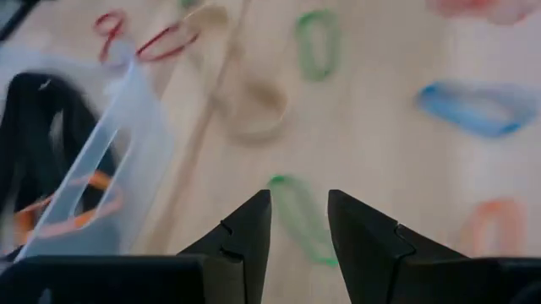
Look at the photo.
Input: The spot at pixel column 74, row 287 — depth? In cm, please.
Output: 3.6 centimetres or so.
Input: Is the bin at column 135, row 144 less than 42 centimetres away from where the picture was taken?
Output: Yes
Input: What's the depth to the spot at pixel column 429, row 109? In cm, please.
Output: It's about 20.3 centimetres away.
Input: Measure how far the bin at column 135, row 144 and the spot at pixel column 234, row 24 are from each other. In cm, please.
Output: I get 14.1 centimetres.
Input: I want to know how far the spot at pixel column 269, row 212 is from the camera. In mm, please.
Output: Estimated at 93 millimetres.
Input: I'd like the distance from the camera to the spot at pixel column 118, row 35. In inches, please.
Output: 10.3 inches.
